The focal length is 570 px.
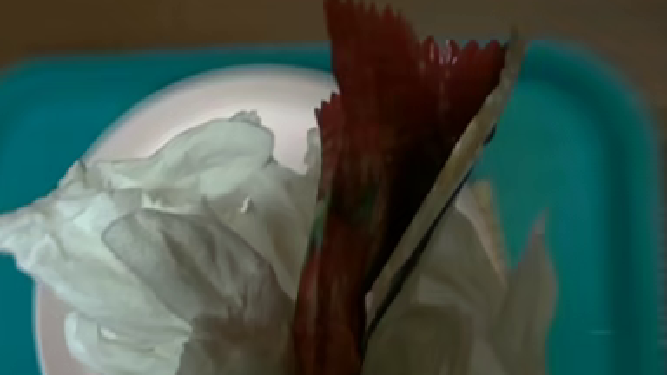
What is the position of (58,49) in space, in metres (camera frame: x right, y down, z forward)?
(-0.132, -0.066, 0.265)

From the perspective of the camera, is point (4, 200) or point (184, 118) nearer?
point (184, 118)

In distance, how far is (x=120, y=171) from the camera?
0.12m

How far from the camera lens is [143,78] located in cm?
25.1

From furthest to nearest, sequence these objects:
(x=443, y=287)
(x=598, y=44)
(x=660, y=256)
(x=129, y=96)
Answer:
1. (x=129, y=96)
2. (x=598, y=44)
3. (x=660, y=256)
4. (x=443, y=287)

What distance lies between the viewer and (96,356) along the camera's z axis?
11.5cm

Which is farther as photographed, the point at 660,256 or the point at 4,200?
the point at 4,200

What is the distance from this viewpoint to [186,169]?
0.379 feet

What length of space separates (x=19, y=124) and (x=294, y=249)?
211 millimetres

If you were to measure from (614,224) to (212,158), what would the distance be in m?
0.17

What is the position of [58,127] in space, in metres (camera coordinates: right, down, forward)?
(-0.128, -0.028, 0.257)

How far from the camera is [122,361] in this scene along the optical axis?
0.11 metres

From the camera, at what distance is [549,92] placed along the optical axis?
22.9 cm

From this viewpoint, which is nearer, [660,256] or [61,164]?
[660,256]

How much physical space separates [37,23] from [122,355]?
0.710ft

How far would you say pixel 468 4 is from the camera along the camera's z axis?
24.1 cm

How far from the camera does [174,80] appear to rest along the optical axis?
0.813ft

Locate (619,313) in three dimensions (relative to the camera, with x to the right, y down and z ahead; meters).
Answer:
(0.108, 0.048, 0.215)

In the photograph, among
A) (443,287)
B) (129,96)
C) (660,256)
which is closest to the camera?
(443,287)

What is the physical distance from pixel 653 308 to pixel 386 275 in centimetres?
16.9

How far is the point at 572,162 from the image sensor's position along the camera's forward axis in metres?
0.23

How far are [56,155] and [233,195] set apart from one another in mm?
182

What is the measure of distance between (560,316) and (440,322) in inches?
5.55
